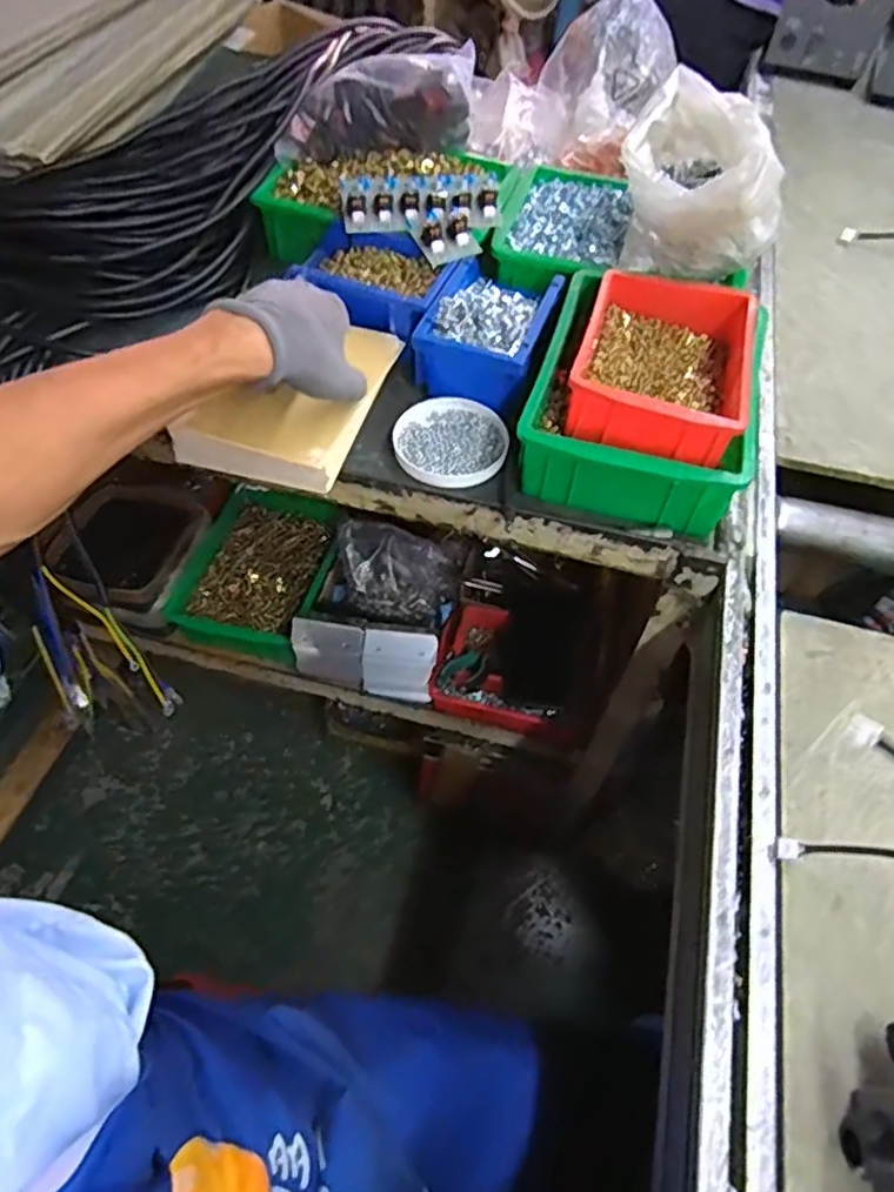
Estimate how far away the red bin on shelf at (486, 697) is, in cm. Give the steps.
Opposite edges: (494, 605), (494, 726)
Actual size ~ 15.1 cm
Size in the image = 726 - 605 = 121 px
Focal length ~ 700 px
Depth = focal length * actual size / size in the image = 700 * 15.1 / 121 = 87.4 cm
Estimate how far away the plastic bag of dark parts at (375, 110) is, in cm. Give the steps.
Opposite edges: (276, 143), (469, 127)
Actual size ~ 20.0 cm
Size in the image = sqrt((469 - 276)**2 + (143 - 127)**2) = 194 px
Depth = focal length * actual size / size in the image = 700 * 20.0 / 194 = 72.2 cm
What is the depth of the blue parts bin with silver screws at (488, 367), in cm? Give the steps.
Opposite edges: (561, 276), (504, 419)
Actual size ~ 14.4 cm
Size in the image = sqrt((561 - 504)**2 + (419 - 276)**2) = 154 px
Depth = focal length * actual size / size in the image = 700 * 14.4 / 154 = 65.5 cm
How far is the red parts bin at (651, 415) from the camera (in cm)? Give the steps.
Opposite edges: (569, 372), (749, 410)
Actual size ~ 15.4 cm
Size in the image = sqrt((749 - 569)**2 + (410 - 372)**2) = 184 px
Depth = focal length * actual size / size in the image = 700 * 15.4 / 184 = 58.6 cm
